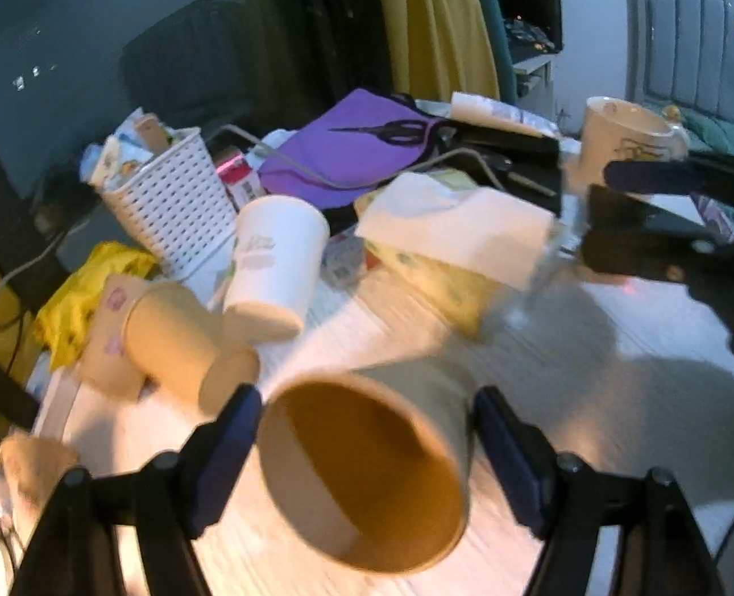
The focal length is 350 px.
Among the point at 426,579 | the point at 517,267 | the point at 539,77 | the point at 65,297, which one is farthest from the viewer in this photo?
the point at 539,77

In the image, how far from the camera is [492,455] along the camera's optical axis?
95 millimetres

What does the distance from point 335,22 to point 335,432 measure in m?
0.899

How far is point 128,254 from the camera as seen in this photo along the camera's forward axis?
0.868ft

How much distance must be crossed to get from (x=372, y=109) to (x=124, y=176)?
0.288 metres

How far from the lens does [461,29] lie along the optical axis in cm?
67.8

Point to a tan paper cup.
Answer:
(368,464)

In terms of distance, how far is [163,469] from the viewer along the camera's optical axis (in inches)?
2.53

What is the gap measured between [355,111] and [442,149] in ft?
0.454

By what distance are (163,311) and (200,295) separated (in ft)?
0.326

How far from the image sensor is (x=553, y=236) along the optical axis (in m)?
0.193

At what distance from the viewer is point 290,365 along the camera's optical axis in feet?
0.728

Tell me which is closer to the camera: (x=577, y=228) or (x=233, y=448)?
(x=233, y=448)

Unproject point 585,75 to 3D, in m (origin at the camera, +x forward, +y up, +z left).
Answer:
(1.253, 1.150, -1.120)

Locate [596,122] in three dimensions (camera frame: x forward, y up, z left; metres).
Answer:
(0.243, 0.165, -0.214)

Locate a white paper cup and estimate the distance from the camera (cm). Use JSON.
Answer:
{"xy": [277, 265], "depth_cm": 20.7}

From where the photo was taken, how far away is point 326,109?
861 mm

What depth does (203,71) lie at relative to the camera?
51.4 centimetres

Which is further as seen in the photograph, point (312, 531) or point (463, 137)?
point (463, 137)

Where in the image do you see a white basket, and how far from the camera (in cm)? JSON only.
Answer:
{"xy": [169, 203], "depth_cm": 26.5}
